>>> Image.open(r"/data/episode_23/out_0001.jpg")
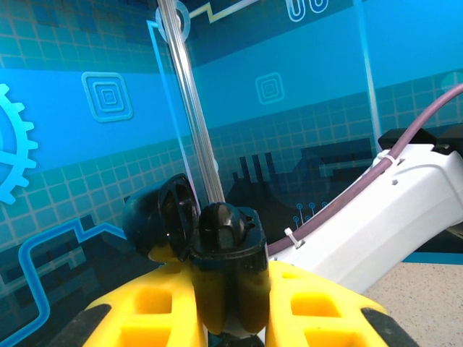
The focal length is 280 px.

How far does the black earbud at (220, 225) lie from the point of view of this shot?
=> Depth: 7.0 centimeters.
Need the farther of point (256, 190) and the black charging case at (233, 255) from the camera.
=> The farther one is point (256, 190).
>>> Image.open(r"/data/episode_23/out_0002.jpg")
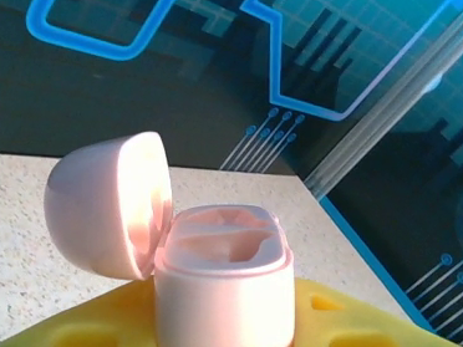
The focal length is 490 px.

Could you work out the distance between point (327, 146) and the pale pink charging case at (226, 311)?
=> Approximately 87.6 centimeters.
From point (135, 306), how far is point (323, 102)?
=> My estimate is 74.4 centimeters.
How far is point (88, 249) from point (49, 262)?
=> 40.6 centimeters or so.
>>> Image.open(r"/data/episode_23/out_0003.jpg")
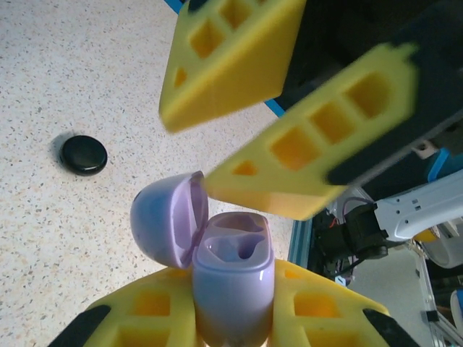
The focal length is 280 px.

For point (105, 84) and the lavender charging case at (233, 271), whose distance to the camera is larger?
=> Point (105, 84) is the more distant one.
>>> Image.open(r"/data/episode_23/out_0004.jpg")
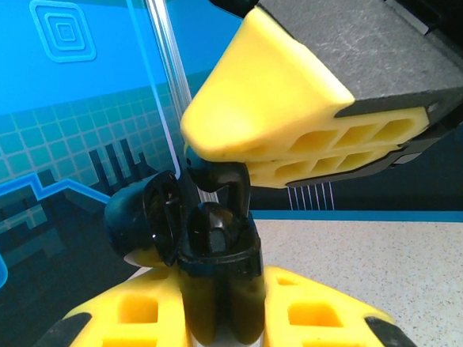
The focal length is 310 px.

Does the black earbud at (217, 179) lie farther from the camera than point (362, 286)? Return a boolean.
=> false
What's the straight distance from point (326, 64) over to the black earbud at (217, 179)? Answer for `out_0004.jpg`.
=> About 3.7 centimeters.
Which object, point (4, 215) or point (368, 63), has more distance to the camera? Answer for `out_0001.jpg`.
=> point (368, 63)
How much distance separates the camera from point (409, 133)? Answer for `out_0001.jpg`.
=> The depth is 22.1 centimeters.
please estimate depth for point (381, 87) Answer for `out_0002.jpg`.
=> Around 85.6 centimeters.
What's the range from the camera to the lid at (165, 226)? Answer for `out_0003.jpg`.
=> It's roughly 6.5 centimeters from the lens.
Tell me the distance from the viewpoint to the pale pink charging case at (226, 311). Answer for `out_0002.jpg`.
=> Somewhere near 6.3 centimeters.
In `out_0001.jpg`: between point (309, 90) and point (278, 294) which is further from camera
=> Point (309, 90) is further.
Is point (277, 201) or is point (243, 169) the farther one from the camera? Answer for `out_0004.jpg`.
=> Farther: point (277, 201)
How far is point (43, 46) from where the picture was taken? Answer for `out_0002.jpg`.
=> Approximately 43.9 centimeters.
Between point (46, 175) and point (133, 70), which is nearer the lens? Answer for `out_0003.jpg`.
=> Point (46, 175) is in front.
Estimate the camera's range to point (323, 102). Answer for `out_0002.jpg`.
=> 79.0 centimeters, roughly.
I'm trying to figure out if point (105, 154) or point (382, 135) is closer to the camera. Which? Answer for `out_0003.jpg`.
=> Looks like point (382, 135).
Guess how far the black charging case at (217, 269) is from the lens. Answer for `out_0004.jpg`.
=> 6.3 centimeters from the camera.
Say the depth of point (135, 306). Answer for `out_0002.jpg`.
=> Close to 7.7 centimeters.
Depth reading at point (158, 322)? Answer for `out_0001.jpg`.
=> About 5.7 centimeters.
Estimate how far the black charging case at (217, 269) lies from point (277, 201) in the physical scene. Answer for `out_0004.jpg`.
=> 80.9 centimeters or so.
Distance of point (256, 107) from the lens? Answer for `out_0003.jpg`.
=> Its depth is about 63.8 centimeters.
